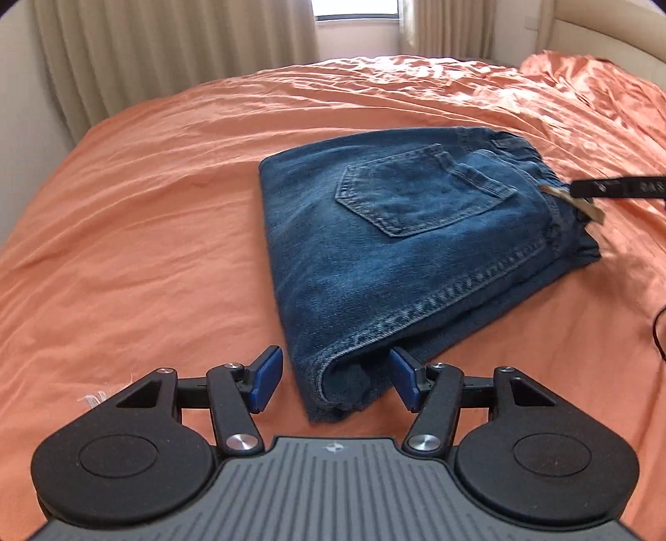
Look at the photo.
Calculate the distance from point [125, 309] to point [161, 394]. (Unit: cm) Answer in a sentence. The 3D distance between point [125, 309] and point [161, 394] comes to 21.7 centimeters.
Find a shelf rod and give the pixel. I don't see a shelf rod.
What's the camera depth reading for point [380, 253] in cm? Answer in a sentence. The distance between the camera and point [380, 253] comes out to 21.4 centimeters.
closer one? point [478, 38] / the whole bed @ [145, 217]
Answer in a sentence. Looking at point [478, 38] and the whole bed @ [145, 217], the camera sits closer to the whole bed @ [145, 217].
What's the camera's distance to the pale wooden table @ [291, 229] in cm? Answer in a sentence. I can't spot any pale wooden table.
